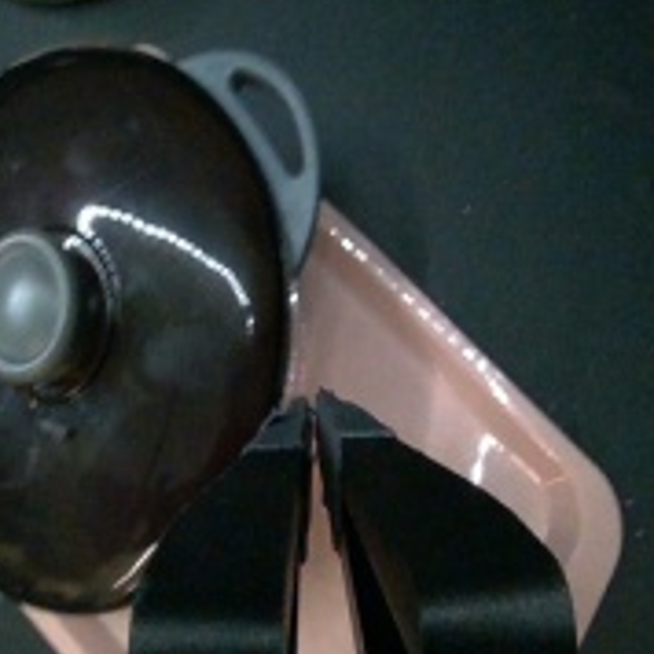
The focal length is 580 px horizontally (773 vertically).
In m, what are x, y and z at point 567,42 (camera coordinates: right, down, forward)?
(0.083, -0.074, 0.207)

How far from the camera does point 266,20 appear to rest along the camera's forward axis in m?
0.21

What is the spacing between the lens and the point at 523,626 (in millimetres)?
72

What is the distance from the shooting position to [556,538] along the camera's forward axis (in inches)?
7.47

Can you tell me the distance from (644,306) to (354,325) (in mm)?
97

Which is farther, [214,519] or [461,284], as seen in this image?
[461,284]

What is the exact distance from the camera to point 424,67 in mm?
208

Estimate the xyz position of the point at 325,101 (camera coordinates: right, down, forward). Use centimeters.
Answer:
(-0.1, -6.0, 20.9)

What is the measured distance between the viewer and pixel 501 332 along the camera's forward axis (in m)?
0.20

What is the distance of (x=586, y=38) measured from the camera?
20.7 cm

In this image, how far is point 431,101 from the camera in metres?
0.21

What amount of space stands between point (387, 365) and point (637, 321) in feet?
0.27

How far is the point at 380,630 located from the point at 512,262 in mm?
123

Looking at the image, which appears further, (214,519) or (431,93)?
(431,93)

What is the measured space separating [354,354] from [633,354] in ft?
0.30

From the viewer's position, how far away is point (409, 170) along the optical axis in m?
0.21

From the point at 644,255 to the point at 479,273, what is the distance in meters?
0.05

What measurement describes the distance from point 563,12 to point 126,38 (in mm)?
158

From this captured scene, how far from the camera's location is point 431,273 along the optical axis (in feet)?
0.67

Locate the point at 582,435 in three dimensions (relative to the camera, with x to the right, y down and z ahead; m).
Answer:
(0.085, 0.027, 0.197)
